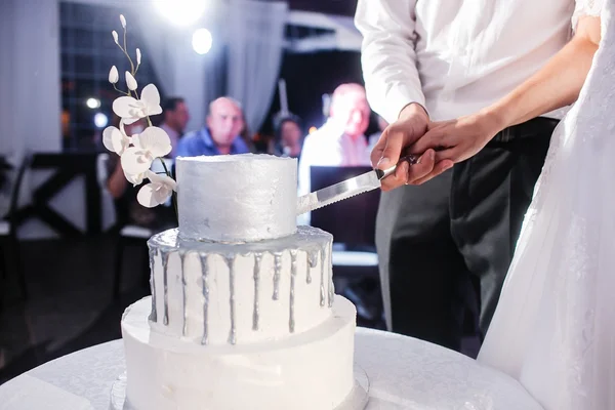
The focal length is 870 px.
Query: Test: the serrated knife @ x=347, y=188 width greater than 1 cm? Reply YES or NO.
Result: YES
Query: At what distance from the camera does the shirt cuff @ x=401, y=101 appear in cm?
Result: Its depth is about 160 cm.
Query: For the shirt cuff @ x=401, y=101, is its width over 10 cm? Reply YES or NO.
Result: NO
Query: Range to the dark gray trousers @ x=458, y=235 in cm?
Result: I'd estimate 162 cm.
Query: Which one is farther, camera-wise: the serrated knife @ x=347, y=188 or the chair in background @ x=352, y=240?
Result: The chair in background, by depth.
